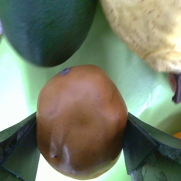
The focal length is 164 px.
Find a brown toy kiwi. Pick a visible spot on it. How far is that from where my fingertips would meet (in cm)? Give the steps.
Where the fingertips would meet: at (81, 112), depth ≈ 14.9 cm
Brown toy kiwi: at (81, 113), depth ≈ 9.6 cm
Forward = object depth - fingertip depth = 9.6 - 14.9 = -5.3 cm
Right of the fingertips ≈ 0.0 cm
Down from the fingertips ≈ -0.6 cm
Distance = sqrt(forward^2 + right^2 + down^2) = sqrt((-5.3)^2 + 0.0^2 + (-0.6)^2) = 5.3 cm
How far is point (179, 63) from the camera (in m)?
0.084
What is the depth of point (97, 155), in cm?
9.9
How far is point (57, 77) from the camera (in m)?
0.108
